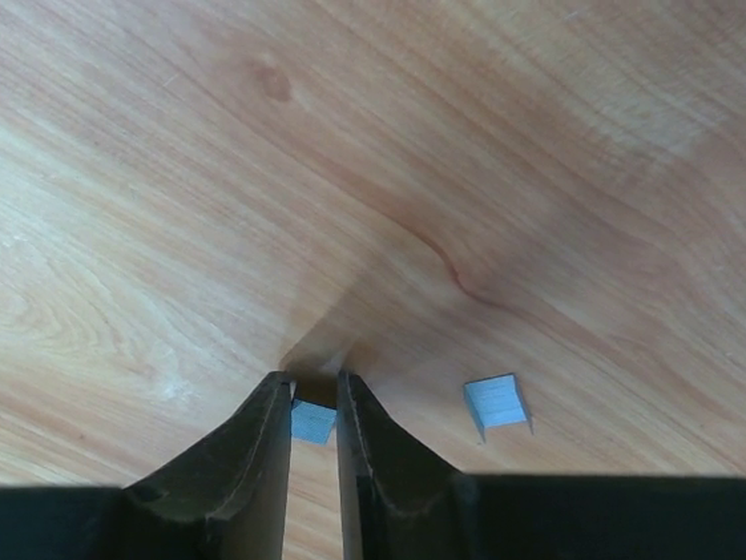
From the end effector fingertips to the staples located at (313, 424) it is 1.5 cm.
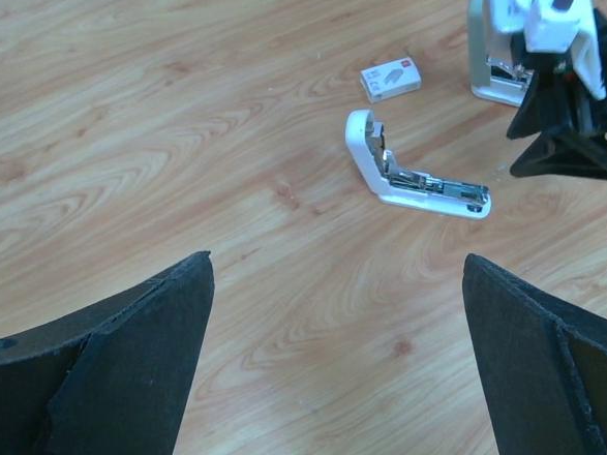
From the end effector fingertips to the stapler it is 25.1 cm.
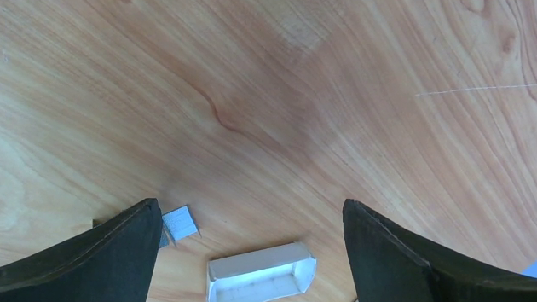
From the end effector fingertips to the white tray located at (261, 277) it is 6.6 cm.
